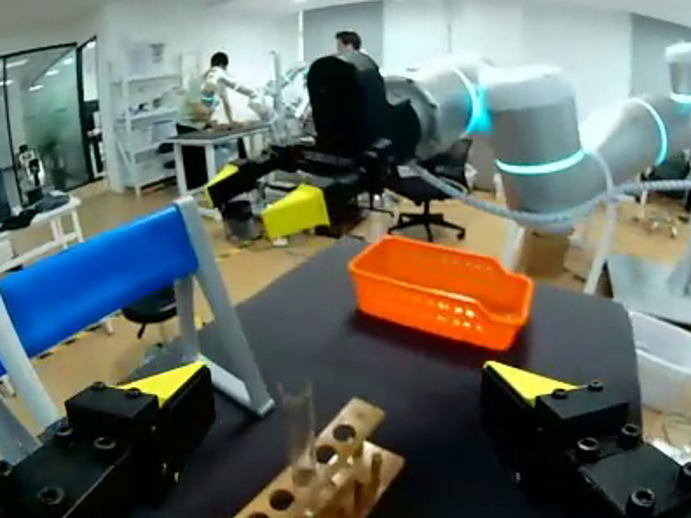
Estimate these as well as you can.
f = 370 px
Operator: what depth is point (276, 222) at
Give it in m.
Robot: 0.226 meters
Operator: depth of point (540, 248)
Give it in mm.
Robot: 2101 millimeters
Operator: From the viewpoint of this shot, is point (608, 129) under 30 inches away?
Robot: yes
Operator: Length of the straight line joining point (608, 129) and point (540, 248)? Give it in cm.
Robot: 198.5 centimeters
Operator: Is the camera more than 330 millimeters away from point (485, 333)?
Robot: yes
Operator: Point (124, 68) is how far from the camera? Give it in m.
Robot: 3.600 meters
